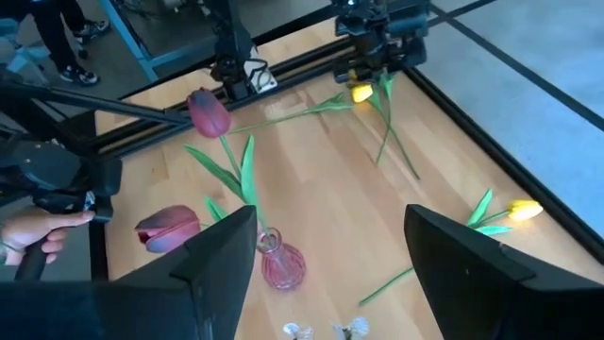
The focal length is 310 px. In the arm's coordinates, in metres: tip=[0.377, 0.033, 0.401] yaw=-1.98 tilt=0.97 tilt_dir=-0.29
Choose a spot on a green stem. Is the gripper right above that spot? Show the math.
Green stem: at (401, 275)
Where the gripper would land: below the picture
Offset right in the picture: about 0.080 m
Offset up in the picture: about 0.089 m
Picture right, in the arm's axes = (cos(yaw), sin(yaw)) = (cos(-1.98), sin(-1.98)) = (-0.398, -0.917)
Picture up, in the arm's axes = (-sin(yaw), cos(yaw)) = (0.917, -0.398)
Move = offset right * picture right + offset up * picture up = 0.080 * (-0.398, -0.917) + 0.089 * (0.917, -0.398) = (0.050, -0.109) m
New position = tip + move = (0.377, 0.033) + (0.050, -0.109) = (0.427, -0.076) m
Distance to move = sqrt(0.050^2 + (-0.109)^2) = 0.120 m
Lined up (within 0.02 m)? 0.120 >= 0.02, so no
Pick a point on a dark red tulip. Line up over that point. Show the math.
Dark red tulip: at (210, 116)
Where the gripper would land: below the picture
Offset right in the picture: about -0.108 m
Offset up in the picture: about 0.148 m
Picture right, in the arm's axes = (cos(yaw), sin(yaw)) = (cos(-1.98), sin(-1.98)) = (-0.398, -0.917)
Picture up, in the arm's axes = (-sin(yaw), cos(yaw)) = (0.917, -0.398)
Move = offset right * picture right + offset up * picture up = -0.108 * (-0.398, -0.917) + 0.148 * (0.917, -0.398) = (0.179, 0.040) m
New position = tip + move = (0.377, 0.033) + (0.179, 0.040) = (0.556, 0.073) m
Distance to move = sqrt(0.179^2 + 0.040^2) = 0.183 m
Lined up before the move (within 0.02 m)? 0.183 >= 0.02, so no
